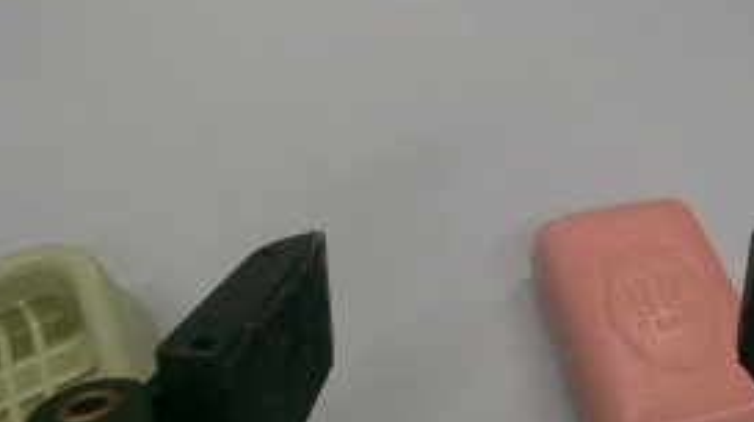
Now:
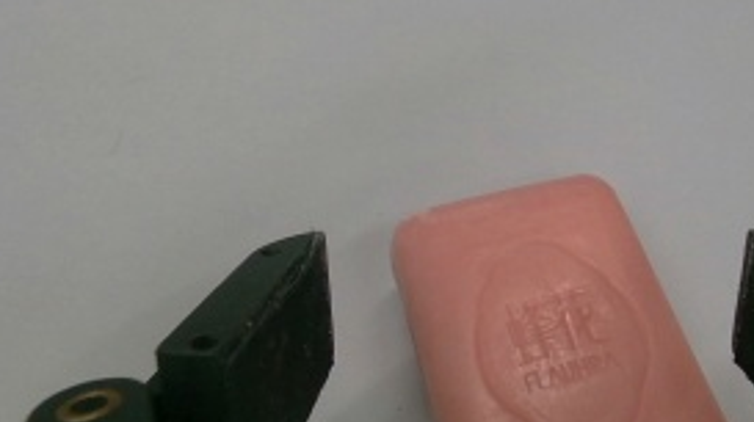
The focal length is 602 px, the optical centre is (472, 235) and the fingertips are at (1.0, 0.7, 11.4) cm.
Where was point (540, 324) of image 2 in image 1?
[647, 292]
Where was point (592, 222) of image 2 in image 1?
[678, 228]
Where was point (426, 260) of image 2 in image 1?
[564, 249]
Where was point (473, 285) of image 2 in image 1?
[600, 265]
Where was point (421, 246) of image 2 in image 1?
[559, 240]
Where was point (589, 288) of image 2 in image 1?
[678, 271]
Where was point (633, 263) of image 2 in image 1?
[707, 257]
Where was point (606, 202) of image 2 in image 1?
[686, 216]
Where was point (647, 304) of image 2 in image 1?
[718, 284]
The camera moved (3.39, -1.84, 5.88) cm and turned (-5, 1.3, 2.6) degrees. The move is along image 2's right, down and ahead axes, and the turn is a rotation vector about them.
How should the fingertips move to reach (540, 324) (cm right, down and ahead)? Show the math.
In image 1: (647, 292)
Lens distortion: small
With the camera's turn undone = (647, 292) rotated by (5, -1.3, -2.6) degrees = (633, 232)
Shift in x = 633 - 540 = 93 px
Pixels from centre = 633 - 472 = 161 px
Depth = (focal length × move right - pixels from centre × move ahead) / shift = (602 × 3.39 - 161 × 5.88) / 93 = (2040.78 - 946.68) / 93 = 1094.1 / 93 = 11.8 cm
Right of the camera = (x - centre x) × depth / focal length = (540 - 472) × 11.8 / 602 = 1.3 cm
Down from the camera = (y - centre y) × depth / focal length = (324 - 235) × 11.8 / 602 = 1.7 cm
Offset = (right, down, depth) - fingertips = (1.3, 1.7, 11.8) - (1.0, 0.7, 11.4) = (0.3, 1.0, 0.4) cm
Would the fingertips close on that exact spot? maybe
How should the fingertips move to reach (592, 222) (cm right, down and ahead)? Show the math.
In image 1: (678, 228)
Lens distortion: small
With the camera's turn undone = (678, 228) rotated by (5, -1.3, -2.6) degrees = (662, 166)
Shift in x = 662 - 592 = 70 px
Pixels from centre = 662 - 472 = 190 px
Depth = (focal length × move right - pixels from centre × move ahead) / shift = (602 × 3.39 - 190 × 5.88) / 70 = (2040.78 - 1117.2) / 70 = 923.58 / 70 = 13.2 cm
Right of the camera = (x - centre x) × depth / focal length = (592 - 472) × 13.2 / 602 = 2.6 cm
Down from the camera = (y - centre y) × depth / focal length = (222 - 235) × 13.2 / 602 = -0.3 cm
Offset = (right, down, depth) - fingertips = (2.6, -0.3, 13.2) - (1.0, 0.7, 11.4) = (1.6, -1.0, 1.8) cm
Would the fingertips close on that exact spot? no
